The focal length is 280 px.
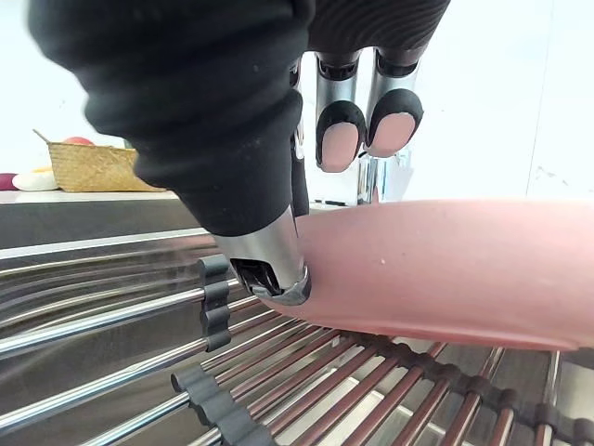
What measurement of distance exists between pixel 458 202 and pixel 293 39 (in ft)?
0.20

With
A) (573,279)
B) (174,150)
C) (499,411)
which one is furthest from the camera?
(499,411)

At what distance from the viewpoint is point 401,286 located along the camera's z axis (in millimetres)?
89

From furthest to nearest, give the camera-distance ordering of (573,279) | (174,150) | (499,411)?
(499,411), (573,279), (174,150)

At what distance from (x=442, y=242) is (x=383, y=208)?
1.8cm

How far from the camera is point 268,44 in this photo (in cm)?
4.4

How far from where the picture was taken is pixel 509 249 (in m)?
0.07

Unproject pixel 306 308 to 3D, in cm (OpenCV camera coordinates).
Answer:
(0.6, 2.8, 10.8)

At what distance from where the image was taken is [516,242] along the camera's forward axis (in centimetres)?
7.3

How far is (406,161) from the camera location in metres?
0.45

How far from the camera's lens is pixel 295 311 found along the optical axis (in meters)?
0.11

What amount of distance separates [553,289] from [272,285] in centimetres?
7.4

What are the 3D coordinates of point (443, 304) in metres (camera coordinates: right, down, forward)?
(0.047, 0.021, 0.085)

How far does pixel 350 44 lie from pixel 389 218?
0.04 metres

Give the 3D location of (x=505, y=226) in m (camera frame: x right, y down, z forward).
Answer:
(0.055, -0.002, 0.072)

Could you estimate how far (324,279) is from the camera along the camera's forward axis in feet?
0.32

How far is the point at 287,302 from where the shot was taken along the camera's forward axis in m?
0.10

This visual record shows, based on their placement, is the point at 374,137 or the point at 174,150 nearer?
the point at 174,150

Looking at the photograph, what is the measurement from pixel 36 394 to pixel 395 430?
15.4cm

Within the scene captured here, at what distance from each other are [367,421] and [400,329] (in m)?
0.04

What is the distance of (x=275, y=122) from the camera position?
0.173ft

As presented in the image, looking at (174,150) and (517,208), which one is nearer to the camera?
(174,150)
